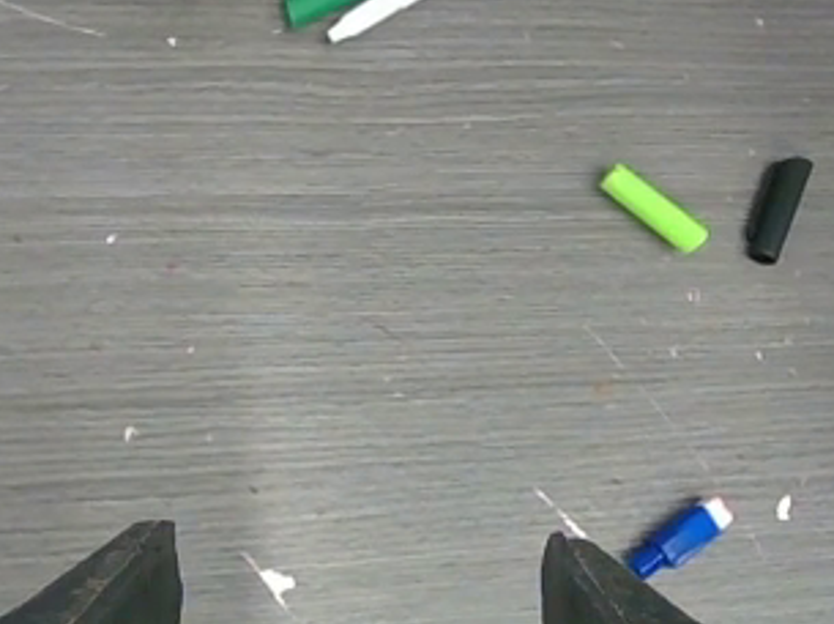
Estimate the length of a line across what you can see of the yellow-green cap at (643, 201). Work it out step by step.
Actual size: about 4.3 cm
Opposite edges: (607, 173), (700, 245)
Apparent size = sqrt((700 - 607)^2 + (245 - 173)^2) = 118 px
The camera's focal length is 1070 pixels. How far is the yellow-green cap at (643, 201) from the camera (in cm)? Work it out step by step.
Distance = focal length * actual size / apparent size = 1070 * 4.3 / 118 = 39.0 cm
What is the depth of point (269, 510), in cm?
36.1
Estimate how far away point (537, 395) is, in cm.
38.2
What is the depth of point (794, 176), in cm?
39.8
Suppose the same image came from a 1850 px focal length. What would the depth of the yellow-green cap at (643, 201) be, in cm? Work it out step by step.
Distance = focal length * actual size / apparent size = 1850 * 4.3 / 118 = 67.4 cm
